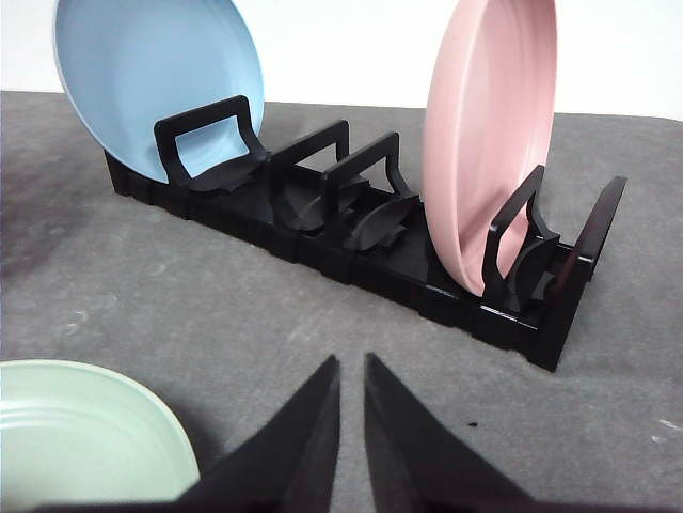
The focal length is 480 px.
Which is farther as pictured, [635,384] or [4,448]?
[635,384]

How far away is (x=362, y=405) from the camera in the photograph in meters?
0.258

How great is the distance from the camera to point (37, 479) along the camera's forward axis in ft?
0.700

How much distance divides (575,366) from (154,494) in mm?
233

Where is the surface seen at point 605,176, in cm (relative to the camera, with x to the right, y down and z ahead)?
(26.9, -8.3, 51.3)

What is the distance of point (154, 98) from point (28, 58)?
0.409 meters

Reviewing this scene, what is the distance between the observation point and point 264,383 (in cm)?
26.8

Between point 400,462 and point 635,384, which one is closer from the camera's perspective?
point 400,462

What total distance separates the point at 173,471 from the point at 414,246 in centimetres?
23.7

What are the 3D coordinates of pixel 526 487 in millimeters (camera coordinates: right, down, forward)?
(81, 107, 223)

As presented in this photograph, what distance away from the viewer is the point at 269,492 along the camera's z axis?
0.225ft

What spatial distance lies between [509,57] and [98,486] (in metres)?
0.339

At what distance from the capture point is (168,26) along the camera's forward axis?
43.1cm

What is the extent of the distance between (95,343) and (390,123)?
0.460 metres

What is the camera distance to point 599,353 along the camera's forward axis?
296 mm

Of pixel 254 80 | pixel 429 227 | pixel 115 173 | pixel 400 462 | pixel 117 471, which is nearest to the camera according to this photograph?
pixel 400 462

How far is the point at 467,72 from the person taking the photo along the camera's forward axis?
0.700 ft

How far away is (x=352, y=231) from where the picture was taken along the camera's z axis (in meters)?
0.354

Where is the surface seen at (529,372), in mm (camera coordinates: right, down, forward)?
(104, 68, 281)

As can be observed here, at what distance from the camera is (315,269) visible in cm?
35.7

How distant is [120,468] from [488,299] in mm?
210

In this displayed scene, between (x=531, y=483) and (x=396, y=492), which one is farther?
(x=531, y=483)

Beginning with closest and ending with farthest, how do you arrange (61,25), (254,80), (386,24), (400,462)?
(400,462)
(61,25)
(254,80)
(386,24)
